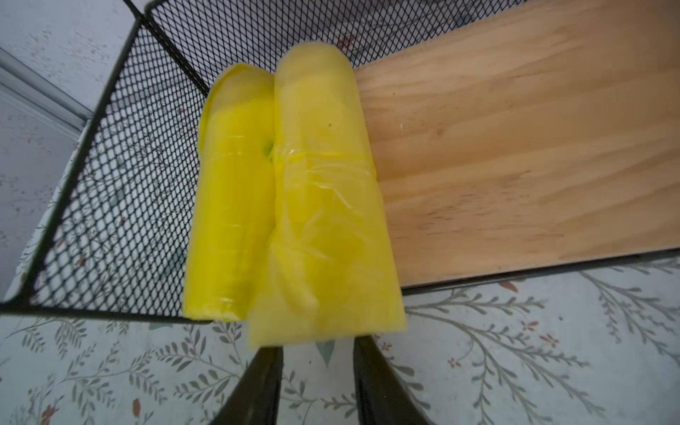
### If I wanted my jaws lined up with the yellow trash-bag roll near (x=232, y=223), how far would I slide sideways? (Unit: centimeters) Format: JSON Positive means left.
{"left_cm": 4.3}

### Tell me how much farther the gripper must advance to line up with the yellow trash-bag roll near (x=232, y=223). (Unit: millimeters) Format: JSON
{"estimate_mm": 36}

